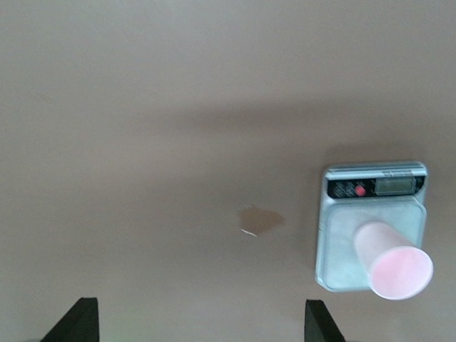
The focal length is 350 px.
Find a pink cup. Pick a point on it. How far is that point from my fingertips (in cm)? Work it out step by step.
Where the fingertips would meet: at (203, 307), depth ≈ 16.4 cm
Pink cup: at (398, 268), depth ≈ 42.7 cm
Ahead = object depth - fingertip depth = 42.7 - 16.4 = 26.3 cm
Right of the fingertips ≈ 22.2 cm
Down from the fingertips ≈ 5.2 cm
Straight-line distance = sqrt(ahead^2 + right^2 + down^2) = sqrt(26.3^2 + 22.2^2 + 5.2^2) = 34.8 cm
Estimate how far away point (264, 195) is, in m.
0.509
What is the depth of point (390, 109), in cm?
46.6
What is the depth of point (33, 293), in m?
0.559
